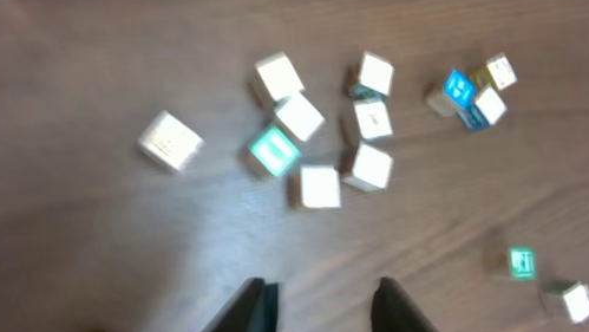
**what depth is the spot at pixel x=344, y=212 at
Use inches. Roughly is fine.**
It's about 14 inches away.

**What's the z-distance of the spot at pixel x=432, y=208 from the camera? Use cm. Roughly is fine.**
Approximately 38 centimeters.

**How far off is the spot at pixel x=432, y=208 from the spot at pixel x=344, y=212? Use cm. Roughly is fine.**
Around 10 centimeters.

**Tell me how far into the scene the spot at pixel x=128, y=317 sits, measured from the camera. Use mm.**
Approximately 279 millimeters.

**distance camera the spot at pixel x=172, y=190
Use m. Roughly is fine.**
I'd estimate 0.30 meters.

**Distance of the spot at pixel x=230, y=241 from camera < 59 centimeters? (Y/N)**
Y

